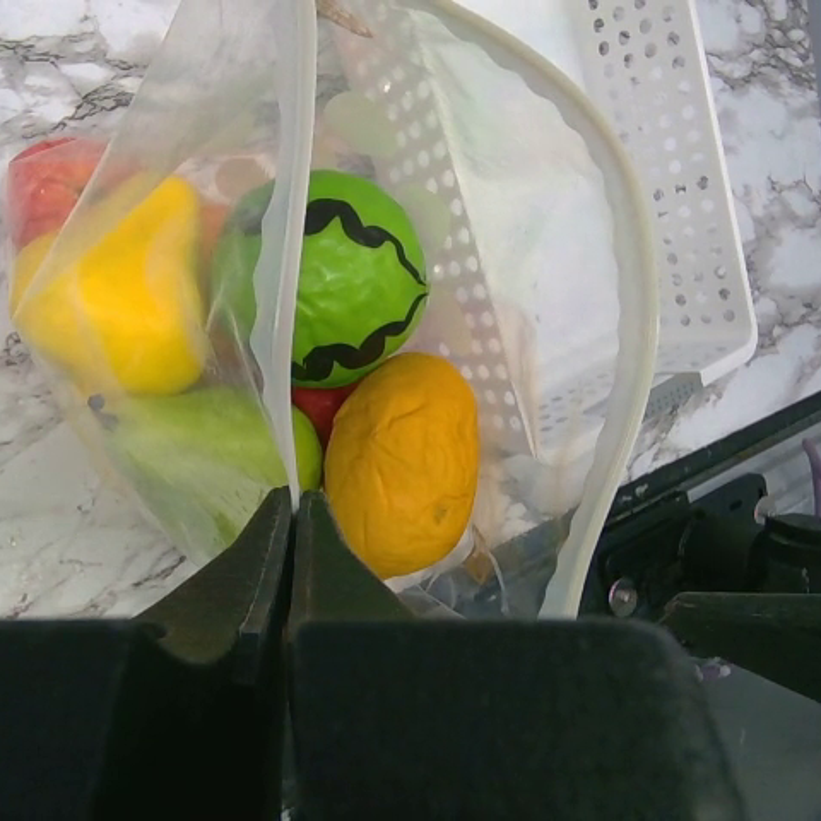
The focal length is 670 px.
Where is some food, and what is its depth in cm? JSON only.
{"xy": [199, 457], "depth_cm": 22.8}
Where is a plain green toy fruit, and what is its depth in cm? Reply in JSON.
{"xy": [363, 289], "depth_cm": 22.7}
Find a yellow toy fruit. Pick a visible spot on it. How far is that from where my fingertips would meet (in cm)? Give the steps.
Where the fingertips would meet: at (298, 504), depth ≈ 14.9 cm
Yellow toy fruit: at (401, 462), depth ≈ 23.4 cm
Forward = object depth - fingertip depth = 23.4 - 14.9 = 8.5 cm
Right of the fingertips ≈ 3.2 cm
Down from the fingertips ≈ -0.4 cm
Total distance = √(forward² + right² + down²) = √(8.5² + 3.2² + (-0.4)²) = 9.1 cm
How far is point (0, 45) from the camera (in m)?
0.31
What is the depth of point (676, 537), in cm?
52.2
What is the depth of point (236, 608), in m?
0.08
